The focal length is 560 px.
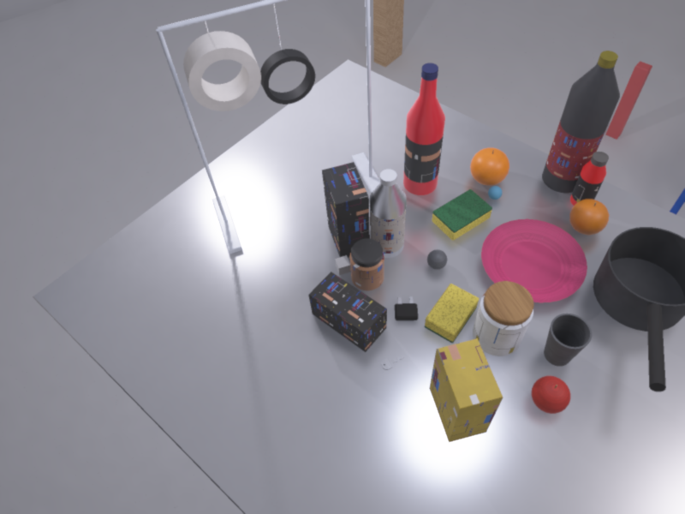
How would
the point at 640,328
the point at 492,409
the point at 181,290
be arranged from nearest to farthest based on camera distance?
the point at 492,409, the point at 640,328, the point at 181,290

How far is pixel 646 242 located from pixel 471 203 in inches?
13.24

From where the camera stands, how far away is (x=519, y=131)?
2.68 metres

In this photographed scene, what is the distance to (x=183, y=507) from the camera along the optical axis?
1.76 metres

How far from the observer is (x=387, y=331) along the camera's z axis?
1036 millimetres

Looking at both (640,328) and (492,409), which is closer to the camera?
(492,409)

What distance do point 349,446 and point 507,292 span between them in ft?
1.20

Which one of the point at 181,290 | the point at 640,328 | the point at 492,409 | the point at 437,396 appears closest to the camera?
the point at 492,409

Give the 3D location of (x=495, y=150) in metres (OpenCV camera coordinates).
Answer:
(0.328, -0.229, 1.193)

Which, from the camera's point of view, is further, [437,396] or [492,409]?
[437,396]

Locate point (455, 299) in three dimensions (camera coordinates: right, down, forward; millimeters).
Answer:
(209, 79, 1030)

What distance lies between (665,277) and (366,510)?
71.2 centimetres

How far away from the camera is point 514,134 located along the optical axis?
2670mm

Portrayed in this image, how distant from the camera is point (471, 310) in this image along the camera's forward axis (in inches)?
40.01

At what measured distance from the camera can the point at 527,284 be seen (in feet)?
3.53

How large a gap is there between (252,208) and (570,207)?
2.261 feet

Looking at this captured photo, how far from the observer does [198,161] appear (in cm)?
268.1

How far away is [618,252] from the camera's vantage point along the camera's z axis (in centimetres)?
107.7

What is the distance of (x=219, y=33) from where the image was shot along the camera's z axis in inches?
33.96

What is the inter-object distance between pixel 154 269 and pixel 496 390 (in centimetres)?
72.3

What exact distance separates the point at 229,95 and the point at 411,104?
2.025ft

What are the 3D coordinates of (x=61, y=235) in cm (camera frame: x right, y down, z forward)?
(-124.3, -9.7, 245.5)

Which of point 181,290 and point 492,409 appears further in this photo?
point 181,290
